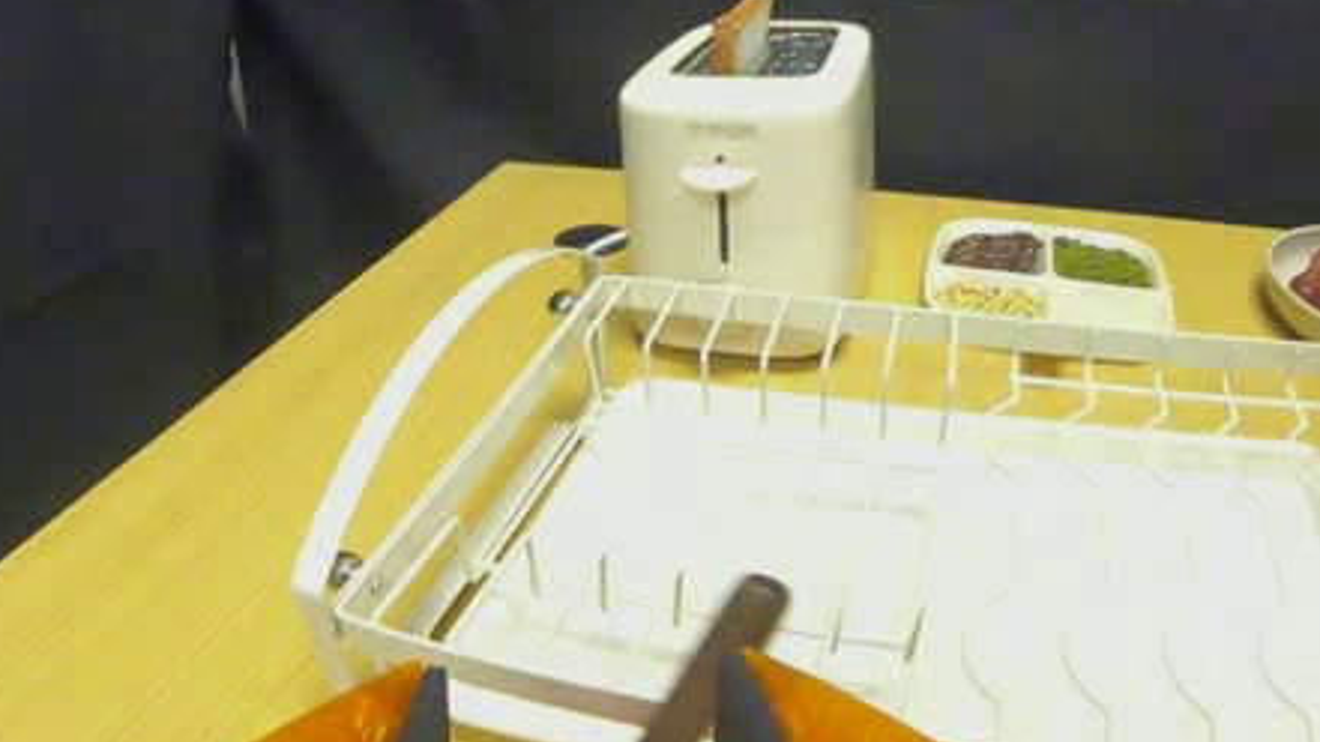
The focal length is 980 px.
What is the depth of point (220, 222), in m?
0.939
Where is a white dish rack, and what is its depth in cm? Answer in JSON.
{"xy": [1117, 537], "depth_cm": 36.3}
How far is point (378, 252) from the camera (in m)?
1.024
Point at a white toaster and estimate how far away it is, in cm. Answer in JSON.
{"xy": [746, 148], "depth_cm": 47.6}
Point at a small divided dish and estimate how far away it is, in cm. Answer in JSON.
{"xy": [1013, 267], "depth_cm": 60.1}
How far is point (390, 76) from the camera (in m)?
0.927
